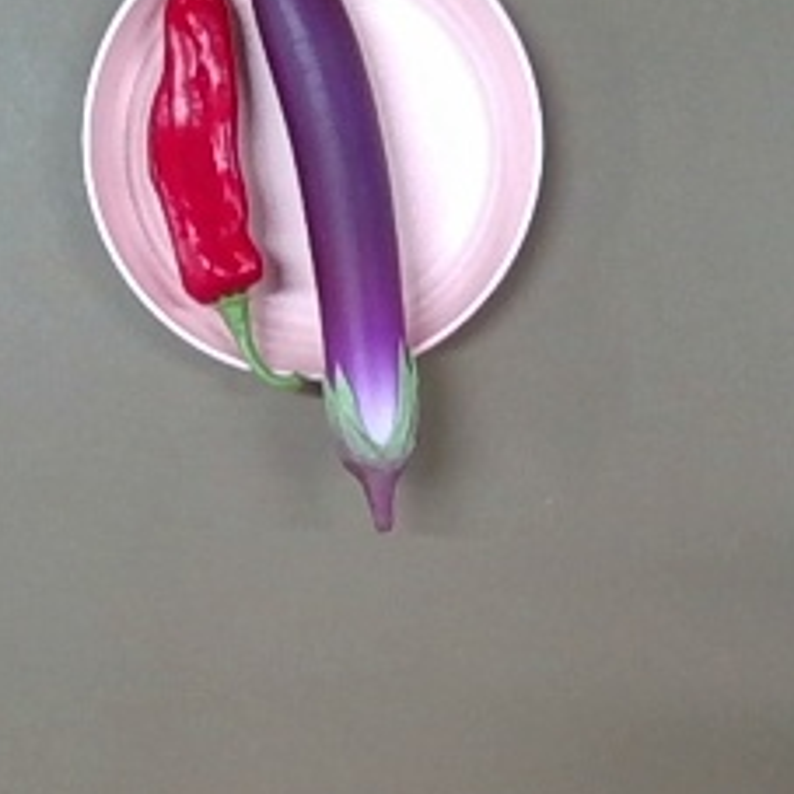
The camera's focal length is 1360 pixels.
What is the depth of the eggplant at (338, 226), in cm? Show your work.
Real size ≈ 3.6 cm
Endpoints: (308, 232), (394, 217)
Apparent size = sqrt((394 - 308)^2 + (232 - 217)^2) = 87 px
Depth = focal length * real size / apparent size = 1360 * 3.6 / 87 = 56.3 cm
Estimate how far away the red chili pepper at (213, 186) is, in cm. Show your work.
Real size ≈ 3.7 cm
Endpoints: (158, 197), (244, 181)
Apparent size = sqrt((244 - 158)^2 + (197 - 181)^2) = 87 px
Depth = focal length * real size / apparent size = 1360 * 3.7 / 87 = 57.8 cm
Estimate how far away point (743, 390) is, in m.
0.617
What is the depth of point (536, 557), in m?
0.636
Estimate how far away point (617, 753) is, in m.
0.653
